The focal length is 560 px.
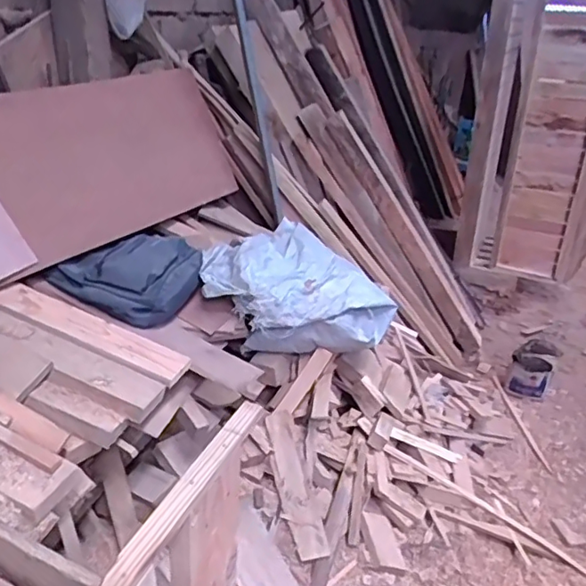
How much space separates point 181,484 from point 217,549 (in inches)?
4.94

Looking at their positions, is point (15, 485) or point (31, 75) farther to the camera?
point (31, 75)

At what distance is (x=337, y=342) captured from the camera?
1631 millimetres

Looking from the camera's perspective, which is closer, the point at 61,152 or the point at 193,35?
the point at 61,152

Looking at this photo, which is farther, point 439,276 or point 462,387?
point 439,276

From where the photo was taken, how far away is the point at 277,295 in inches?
58.39

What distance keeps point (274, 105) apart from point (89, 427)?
134.3cm

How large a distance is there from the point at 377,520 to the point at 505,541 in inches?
18.26

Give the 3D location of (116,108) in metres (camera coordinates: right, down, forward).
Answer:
(-0.485, -0.507, 1.546)

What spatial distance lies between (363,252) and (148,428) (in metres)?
1.299

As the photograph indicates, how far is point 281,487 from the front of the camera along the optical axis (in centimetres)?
150.9

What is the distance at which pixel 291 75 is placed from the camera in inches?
78.05

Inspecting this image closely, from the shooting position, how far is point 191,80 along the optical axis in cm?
166.8

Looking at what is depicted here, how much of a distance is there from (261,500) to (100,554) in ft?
1.333

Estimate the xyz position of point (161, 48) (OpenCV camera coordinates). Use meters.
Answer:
(-0.397, -0.739, 1.704)

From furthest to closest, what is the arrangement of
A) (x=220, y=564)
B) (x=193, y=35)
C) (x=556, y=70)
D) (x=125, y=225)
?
(x=556, y=70)
(x=193, y=35)
(x=125, y=225)
(x=220, y=564)

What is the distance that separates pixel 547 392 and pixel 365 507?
1.357 metres

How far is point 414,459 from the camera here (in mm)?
1738

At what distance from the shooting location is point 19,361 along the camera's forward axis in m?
1.126

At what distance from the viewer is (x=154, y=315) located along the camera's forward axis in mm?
1346

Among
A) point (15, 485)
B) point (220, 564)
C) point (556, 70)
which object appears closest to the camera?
point (220, 564)

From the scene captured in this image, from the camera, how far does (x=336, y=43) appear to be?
82.15 inches

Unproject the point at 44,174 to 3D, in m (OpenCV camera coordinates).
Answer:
(-0.653, -0.313, 1.483)
